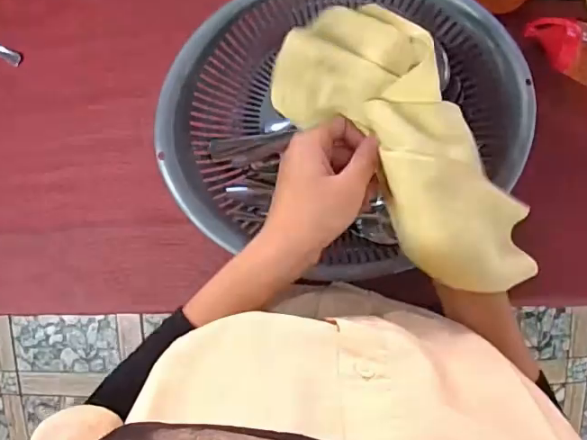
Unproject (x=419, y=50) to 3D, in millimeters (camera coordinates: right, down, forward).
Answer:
(85, -116, 357)

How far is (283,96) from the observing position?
16.32 inches

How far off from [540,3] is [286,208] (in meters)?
0.465

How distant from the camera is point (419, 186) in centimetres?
36.5

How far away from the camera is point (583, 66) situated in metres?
0.520

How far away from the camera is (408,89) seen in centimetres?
36.7

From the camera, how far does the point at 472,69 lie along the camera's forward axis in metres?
0.518

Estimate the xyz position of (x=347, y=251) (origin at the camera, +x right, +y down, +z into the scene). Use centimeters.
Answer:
(5.2, 3.0, 53.3)

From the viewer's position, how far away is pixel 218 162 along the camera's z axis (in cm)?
54.9

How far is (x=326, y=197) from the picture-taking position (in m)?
0.361

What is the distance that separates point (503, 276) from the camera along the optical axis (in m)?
0.375

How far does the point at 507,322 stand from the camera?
364 mm

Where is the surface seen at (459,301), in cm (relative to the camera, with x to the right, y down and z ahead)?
(11.6, 5.5, 37.3)
